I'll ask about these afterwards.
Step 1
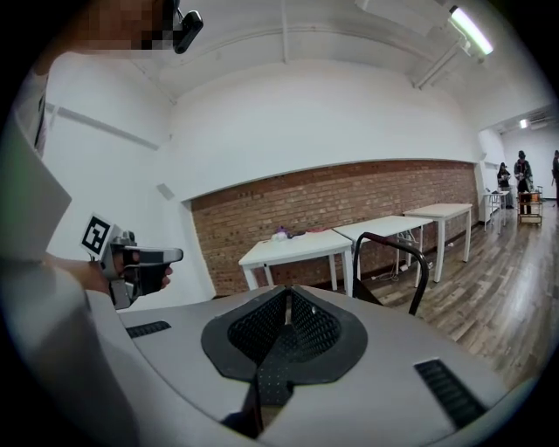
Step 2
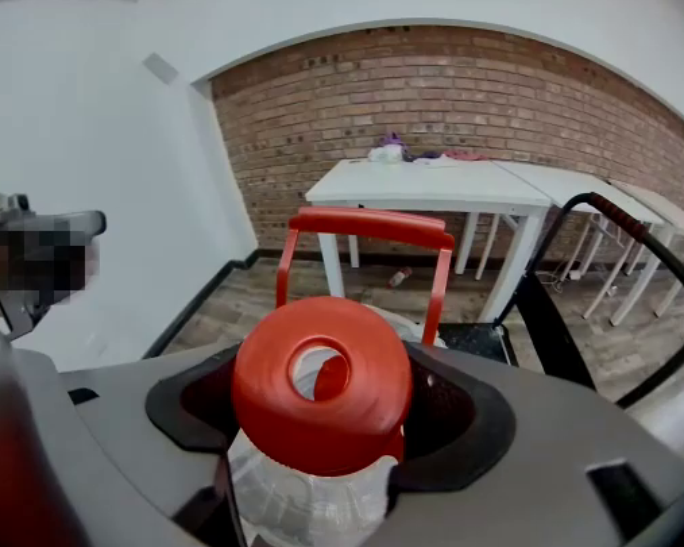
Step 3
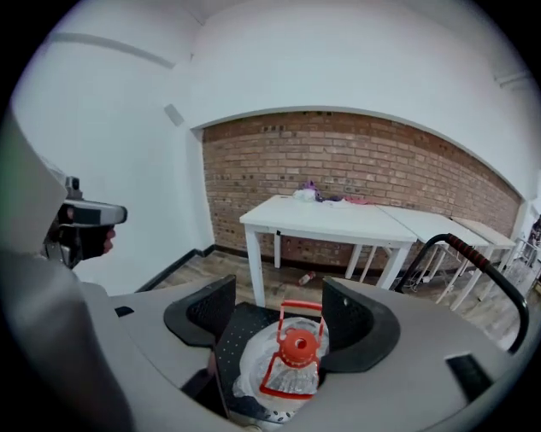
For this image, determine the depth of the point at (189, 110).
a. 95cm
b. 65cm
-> a
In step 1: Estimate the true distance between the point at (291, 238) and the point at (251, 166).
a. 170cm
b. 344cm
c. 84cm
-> c
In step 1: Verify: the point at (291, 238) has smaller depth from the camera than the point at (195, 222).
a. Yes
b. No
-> a
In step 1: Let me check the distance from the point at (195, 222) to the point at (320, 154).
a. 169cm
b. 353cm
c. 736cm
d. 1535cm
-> a
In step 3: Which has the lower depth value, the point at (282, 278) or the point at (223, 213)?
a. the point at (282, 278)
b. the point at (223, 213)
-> a
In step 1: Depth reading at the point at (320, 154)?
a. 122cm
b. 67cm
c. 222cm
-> a
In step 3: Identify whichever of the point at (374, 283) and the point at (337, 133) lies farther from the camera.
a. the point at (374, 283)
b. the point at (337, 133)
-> a
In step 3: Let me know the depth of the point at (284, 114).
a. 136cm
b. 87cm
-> b
